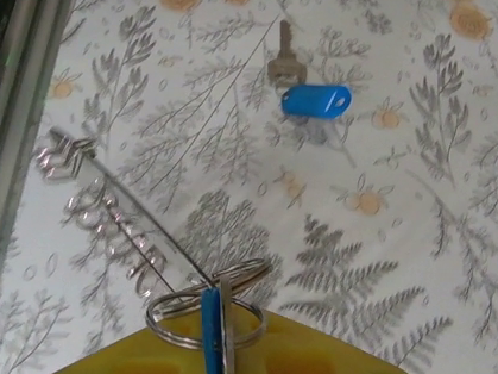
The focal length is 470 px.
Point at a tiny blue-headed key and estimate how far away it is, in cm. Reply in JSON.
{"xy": [310, 100], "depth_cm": 26.8}
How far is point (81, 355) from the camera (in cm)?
22.3
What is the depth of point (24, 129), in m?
0.275
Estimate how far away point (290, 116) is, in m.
0.284
